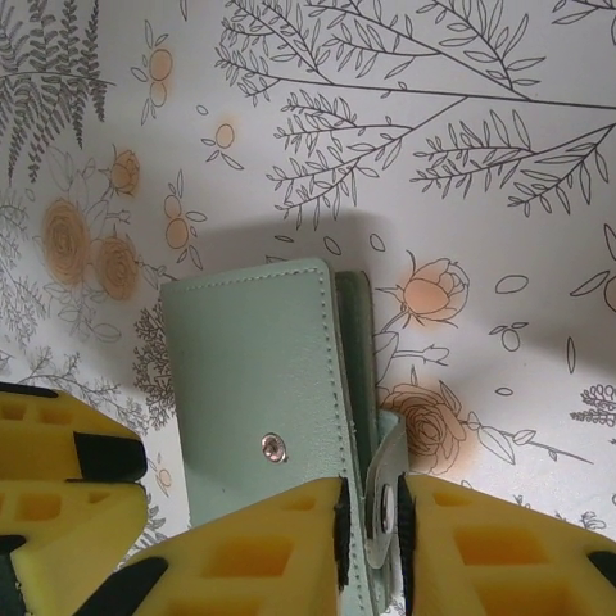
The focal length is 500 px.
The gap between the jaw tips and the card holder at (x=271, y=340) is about 6.0 centimetres.
